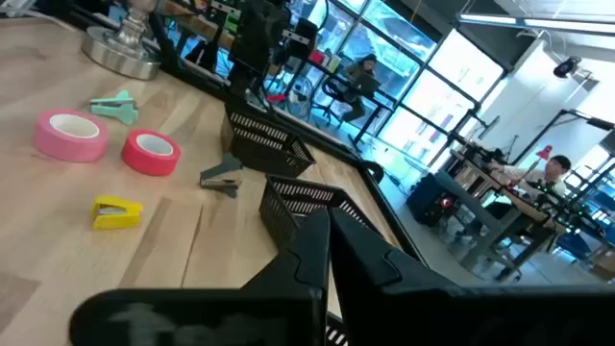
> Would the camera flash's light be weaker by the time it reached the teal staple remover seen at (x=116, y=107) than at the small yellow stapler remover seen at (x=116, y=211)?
yes
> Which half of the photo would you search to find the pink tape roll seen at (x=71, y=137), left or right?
left
